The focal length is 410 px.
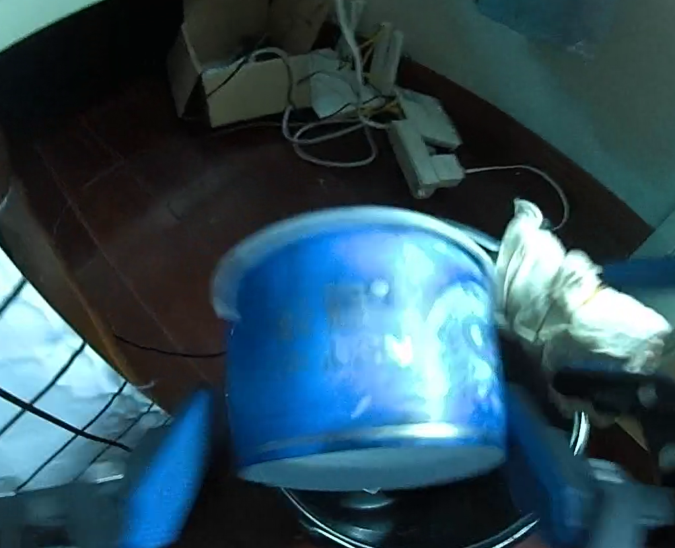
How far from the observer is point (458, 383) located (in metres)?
0.078

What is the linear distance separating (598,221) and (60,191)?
3.229 ft

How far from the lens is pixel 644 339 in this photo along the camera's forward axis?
124 mm

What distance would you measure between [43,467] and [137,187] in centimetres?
55.7

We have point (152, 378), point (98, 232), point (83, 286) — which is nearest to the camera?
point (152, 378)

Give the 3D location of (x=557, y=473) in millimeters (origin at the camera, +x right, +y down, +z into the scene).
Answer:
(45, 41, 67)

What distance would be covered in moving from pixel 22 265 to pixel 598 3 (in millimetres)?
775

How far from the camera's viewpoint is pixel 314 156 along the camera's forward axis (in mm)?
657

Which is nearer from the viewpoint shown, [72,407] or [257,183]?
[72,407]

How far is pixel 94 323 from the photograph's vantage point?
367mm

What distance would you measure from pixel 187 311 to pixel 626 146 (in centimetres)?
74.8

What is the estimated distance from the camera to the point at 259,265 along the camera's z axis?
92mm

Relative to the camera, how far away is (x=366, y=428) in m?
0.071

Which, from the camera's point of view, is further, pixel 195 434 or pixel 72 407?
pixel 72 407

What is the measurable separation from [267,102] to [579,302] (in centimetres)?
64.3

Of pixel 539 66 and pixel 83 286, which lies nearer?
pixel 83 286

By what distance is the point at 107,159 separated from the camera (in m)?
0.618

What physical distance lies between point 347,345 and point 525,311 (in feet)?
0.379

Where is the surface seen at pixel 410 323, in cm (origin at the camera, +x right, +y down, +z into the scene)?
(1.5, 1.0, 8.0)

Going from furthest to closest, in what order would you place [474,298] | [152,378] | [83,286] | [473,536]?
[83,286], [152,378], [473,536], [474,298]

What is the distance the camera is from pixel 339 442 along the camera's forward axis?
70 mm

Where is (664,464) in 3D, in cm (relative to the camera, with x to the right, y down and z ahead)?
(10.4, 6.1, 8.6)

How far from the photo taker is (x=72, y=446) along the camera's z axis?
0.427 ft
